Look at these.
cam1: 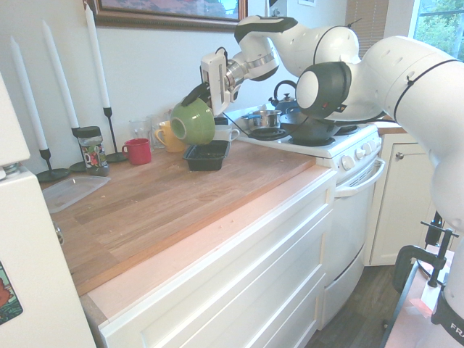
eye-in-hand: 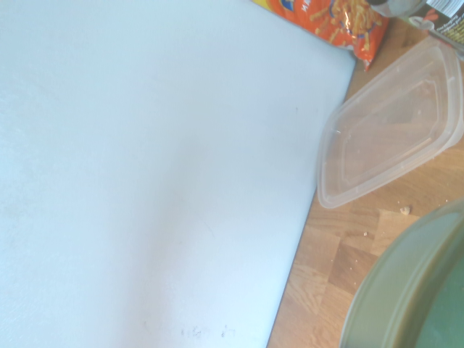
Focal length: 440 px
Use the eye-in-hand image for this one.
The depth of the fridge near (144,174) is 53.0 centimeters.
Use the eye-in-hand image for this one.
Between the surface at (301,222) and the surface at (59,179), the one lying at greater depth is the surface at (301,222).
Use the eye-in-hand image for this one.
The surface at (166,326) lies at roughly 54.6 centimeters from the camera.
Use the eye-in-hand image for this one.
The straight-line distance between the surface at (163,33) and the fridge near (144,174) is 17.1 centimeters.
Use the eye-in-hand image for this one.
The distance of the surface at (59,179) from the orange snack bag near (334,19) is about 39.2 centimeters.
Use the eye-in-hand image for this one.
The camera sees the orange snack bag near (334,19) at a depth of 57.1 centimeters.
